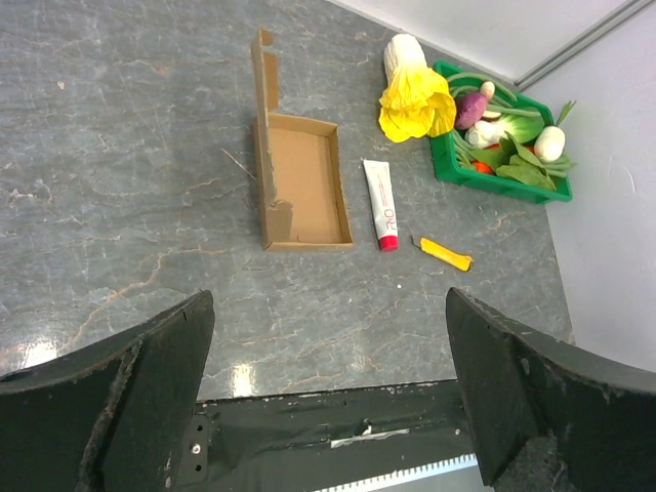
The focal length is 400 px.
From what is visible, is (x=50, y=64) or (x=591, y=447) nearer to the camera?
(x=591, y=447)

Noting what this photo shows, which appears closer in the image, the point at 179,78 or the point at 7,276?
the point at 7,276

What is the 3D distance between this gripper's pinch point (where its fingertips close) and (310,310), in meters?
0.420

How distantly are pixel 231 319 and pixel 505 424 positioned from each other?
446 millimetres

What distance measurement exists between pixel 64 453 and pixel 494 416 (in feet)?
0.312

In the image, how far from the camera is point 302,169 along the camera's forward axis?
24.44 inches

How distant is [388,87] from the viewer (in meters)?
0.720

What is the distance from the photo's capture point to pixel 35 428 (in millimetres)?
60

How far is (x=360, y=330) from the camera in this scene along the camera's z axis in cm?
59.4

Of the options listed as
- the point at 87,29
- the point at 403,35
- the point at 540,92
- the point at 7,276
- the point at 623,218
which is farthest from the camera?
the point at 540,92

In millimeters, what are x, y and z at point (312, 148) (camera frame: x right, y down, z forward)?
(-36, -157, 640)

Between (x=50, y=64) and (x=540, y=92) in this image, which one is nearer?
(x=50, y=64)

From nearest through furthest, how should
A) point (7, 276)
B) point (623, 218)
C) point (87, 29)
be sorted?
point (7, 276) → point (87, 29) → point (623, 218)

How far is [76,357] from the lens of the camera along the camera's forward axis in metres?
0.087

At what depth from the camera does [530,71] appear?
1.031m

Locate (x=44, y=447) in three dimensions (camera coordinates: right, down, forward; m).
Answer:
(-0.046, 0.032, 0.063)

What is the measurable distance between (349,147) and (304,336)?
32.9 cm

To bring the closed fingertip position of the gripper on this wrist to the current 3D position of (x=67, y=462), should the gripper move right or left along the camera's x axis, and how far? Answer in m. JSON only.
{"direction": "left", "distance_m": 0.043}

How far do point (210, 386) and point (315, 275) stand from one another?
0.670 ft

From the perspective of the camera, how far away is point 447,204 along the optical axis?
767 mm

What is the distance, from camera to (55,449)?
0.065 m

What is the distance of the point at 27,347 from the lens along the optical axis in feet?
1.304

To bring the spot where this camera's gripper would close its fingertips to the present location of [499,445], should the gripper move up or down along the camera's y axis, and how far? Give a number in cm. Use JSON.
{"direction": "down", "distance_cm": 3.1}

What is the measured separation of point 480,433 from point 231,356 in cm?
42.2

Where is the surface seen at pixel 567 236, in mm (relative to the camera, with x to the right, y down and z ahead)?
(541, -25, 926)

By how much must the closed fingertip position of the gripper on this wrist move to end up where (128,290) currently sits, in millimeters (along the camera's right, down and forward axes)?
(-233, 31, 308)

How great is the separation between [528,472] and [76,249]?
486mm
